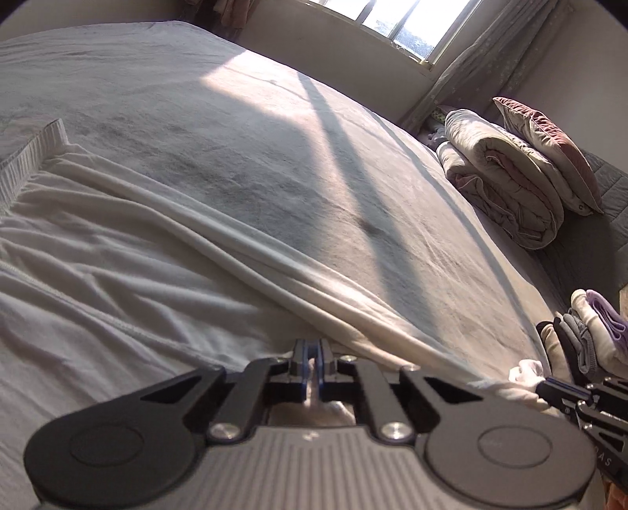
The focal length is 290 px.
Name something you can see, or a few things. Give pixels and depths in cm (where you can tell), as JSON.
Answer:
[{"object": "ribbed elastic waistband", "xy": [28, 157]}, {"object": "white trousers", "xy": [118, 251], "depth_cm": 14.3}]

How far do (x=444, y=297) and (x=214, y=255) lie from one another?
0.249 meters

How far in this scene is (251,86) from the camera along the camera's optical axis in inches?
21.03

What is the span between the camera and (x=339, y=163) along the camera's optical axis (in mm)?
418

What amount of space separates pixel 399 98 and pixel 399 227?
2.157 meters

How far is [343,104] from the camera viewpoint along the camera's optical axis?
89.4cm

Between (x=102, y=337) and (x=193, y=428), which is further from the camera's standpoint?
(x=102, y=337)

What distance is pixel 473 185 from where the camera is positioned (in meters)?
0.829

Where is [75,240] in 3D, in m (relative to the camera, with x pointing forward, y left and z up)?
(0.131, 0.137, 0.021)

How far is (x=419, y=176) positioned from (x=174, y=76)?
1.963 ft

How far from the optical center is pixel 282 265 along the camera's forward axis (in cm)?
18.4

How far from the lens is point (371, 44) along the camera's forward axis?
5.621 feet

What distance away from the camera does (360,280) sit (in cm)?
24.2

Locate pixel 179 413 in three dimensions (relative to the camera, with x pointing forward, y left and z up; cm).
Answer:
(6.1, 3.2, -3.4)

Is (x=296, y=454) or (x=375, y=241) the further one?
(x=375, y=241)

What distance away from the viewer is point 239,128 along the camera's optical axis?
0.337m

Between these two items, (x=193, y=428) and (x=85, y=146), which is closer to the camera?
(x=193, y=428)

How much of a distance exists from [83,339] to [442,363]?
0.754 feet
